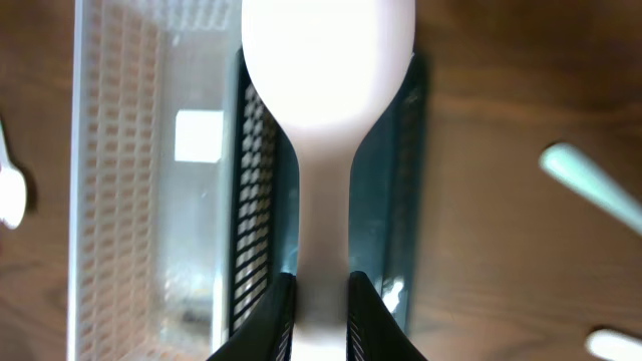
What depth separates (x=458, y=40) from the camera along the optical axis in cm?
27.5

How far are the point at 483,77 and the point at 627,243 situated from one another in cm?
17.7

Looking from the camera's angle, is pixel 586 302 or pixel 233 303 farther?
pixel 586 302

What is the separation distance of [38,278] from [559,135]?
53.6cm

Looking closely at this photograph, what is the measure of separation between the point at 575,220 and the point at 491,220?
66 mm

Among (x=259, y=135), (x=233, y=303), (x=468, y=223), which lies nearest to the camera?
(x=233, y=303)

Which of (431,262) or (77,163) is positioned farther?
(431,262)

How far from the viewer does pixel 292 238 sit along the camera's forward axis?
300mm

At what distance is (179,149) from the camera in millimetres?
317

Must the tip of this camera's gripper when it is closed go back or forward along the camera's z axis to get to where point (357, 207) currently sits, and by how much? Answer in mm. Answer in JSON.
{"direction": "forward", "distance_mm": 198}

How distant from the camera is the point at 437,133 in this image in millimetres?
281

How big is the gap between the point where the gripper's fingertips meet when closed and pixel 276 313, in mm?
24

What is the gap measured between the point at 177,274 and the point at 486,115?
325 mm

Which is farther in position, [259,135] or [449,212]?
[449,212]

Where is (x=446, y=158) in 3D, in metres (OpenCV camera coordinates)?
(0.111, -0.017, 0.281)

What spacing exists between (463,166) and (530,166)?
0.05m

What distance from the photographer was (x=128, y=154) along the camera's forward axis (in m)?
0.28

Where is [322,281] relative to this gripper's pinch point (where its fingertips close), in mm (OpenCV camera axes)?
(1, -7, -8)

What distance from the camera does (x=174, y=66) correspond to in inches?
12.26

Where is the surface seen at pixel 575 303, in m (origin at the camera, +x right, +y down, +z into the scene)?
(0.215, 0.104, 0.270)

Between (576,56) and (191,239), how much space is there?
37.5cm

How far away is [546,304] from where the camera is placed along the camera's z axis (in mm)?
274

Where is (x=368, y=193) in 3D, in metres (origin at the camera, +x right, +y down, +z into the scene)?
(0.045, 0.012, 0.290)

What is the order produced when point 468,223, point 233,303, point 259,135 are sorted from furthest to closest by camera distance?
1. point 468,223
2. point 259,135
3. point 233,303

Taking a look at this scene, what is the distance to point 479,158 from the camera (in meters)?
0.28

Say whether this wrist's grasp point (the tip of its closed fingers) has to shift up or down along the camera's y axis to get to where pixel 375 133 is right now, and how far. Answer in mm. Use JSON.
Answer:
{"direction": "up", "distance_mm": 75}

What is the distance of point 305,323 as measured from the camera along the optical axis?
88 mm
